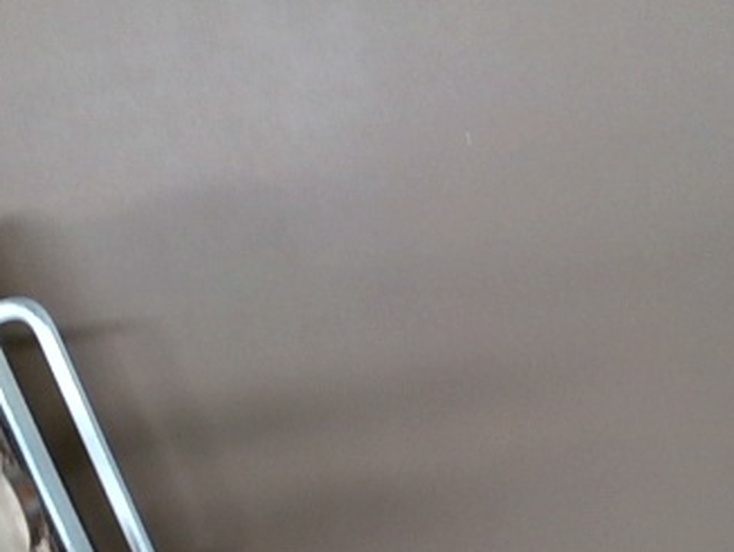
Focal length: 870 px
how far away is the brown table at 533,178 from the camera in this shot
In inches, please. Leave out the unit.

23.5

From this vantage point, how far off is the spot at pixel 481,93? In inches, please. Leave out the unit.

23.1

For the log: distance between the spot at pixel 176,288 and the spot at pixel 391,548? In inches, please. Leave out the unit.

9.5

please estimate depth for the spot at pixel 512,393
In inches, please. Leave out the unit.

24.2

